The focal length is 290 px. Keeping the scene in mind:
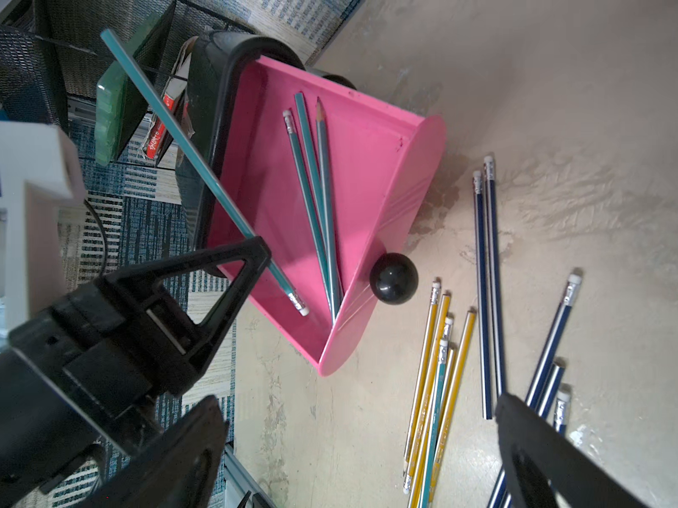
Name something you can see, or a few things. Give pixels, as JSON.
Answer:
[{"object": "teal pencil", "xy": [185, 145]}]

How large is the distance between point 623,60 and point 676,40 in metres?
0.023

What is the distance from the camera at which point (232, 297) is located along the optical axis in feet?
0.599

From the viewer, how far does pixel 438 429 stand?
257 mm

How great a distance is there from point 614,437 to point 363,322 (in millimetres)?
168

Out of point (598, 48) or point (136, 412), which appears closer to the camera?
point (136, 412)

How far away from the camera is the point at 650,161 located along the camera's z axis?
0.155 metres

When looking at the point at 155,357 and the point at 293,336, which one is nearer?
the point at 155,357

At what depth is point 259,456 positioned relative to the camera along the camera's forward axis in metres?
0.587

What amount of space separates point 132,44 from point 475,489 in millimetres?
608

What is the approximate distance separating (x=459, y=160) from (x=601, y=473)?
242 mm

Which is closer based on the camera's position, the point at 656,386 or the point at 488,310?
the point at 656,386

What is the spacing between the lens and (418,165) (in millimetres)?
161

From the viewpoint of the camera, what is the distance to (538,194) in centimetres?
20.3

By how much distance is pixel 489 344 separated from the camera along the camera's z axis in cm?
22.6

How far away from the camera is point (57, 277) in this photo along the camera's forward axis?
14.8cm

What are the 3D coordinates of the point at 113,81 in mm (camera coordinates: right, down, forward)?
(-292, -211, 392)

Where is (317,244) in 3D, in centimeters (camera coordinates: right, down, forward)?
(-1.6, -0.7, 23.5)
